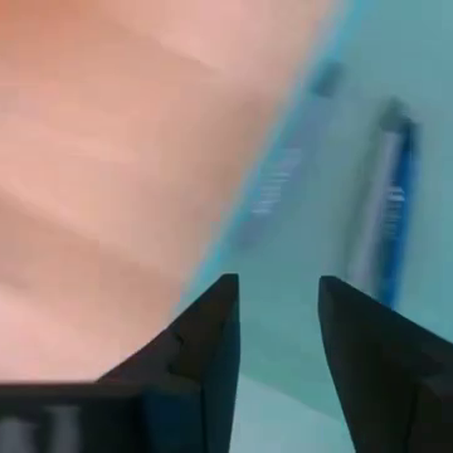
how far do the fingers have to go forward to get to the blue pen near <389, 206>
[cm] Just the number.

8

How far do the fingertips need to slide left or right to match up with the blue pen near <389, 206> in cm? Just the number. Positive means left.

-6

